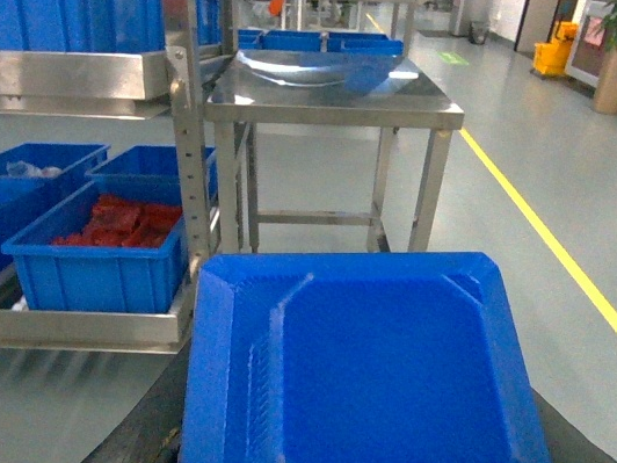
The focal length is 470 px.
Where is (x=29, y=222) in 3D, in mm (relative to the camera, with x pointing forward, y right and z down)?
(1311, -791, -26)

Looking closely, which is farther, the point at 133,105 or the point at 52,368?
the point at 52,368

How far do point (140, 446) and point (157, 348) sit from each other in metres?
1.081

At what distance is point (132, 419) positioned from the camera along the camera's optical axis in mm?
69

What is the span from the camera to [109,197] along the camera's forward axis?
1.387 metres

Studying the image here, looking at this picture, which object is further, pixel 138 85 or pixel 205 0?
pixel 205 0

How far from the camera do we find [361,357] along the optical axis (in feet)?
0.210

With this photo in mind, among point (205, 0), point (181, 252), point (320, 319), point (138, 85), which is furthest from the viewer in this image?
point (205, 0)

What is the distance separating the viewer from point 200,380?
0.063 meters

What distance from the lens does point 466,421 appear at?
2.40 inches

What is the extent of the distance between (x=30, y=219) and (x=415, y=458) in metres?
1.494

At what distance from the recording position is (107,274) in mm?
1013

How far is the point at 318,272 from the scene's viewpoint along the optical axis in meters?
0.067

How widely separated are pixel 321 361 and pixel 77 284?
1.093m

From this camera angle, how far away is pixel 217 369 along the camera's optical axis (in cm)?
6.3

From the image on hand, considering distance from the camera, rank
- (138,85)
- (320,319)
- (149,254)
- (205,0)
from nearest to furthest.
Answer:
(320,319), (138,85), (149,254), (205,0)

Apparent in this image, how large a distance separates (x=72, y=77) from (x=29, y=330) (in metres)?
0.612

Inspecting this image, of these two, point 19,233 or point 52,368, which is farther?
point 52,368

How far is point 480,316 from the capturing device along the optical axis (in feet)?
0.213

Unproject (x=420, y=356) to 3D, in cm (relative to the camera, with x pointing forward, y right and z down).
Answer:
(6.4, 1.5, 1.7)

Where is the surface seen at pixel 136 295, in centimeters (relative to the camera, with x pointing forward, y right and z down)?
(103.7, -38.3, 14.3)

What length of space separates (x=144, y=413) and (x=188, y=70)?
0.893 meters
